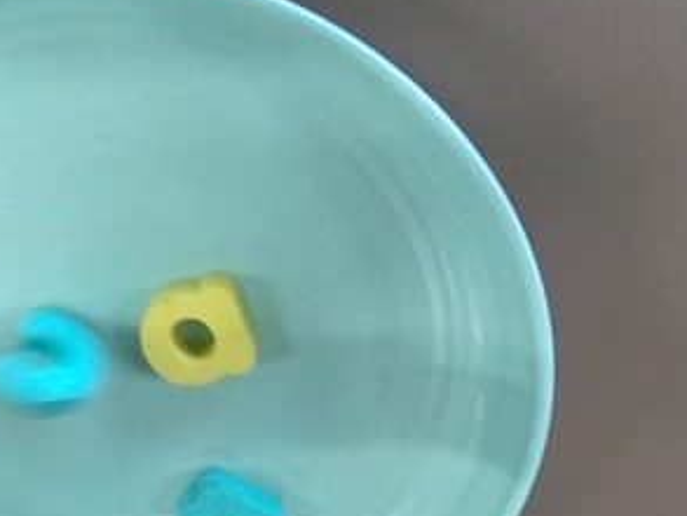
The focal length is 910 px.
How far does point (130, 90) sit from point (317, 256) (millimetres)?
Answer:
57 mm
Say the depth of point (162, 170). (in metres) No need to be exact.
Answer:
0.20 m
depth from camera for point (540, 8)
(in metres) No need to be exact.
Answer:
0.20 m
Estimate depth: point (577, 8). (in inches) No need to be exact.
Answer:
8 in
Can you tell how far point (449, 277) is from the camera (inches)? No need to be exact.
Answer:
8 in
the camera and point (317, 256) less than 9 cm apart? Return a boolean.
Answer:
False
